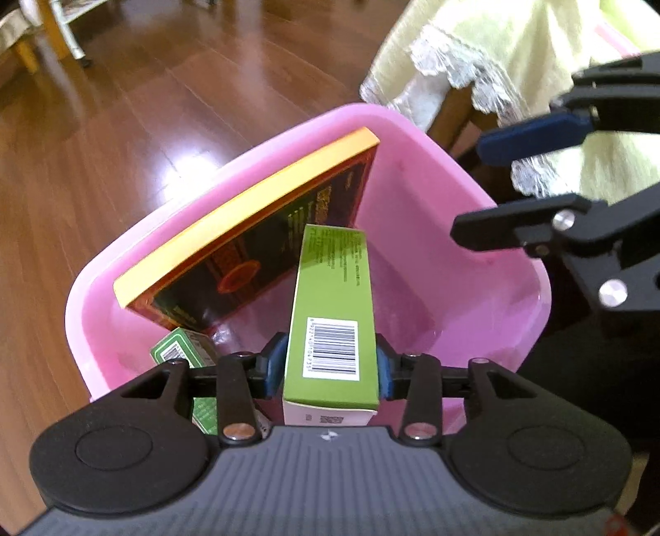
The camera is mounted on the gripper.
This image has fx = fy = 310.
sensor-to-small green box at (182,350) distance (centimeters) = 17.0
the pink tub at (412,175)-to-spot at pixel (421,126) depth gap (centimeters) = 19.3
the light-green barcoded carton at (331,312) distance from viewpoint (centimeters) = 13.3
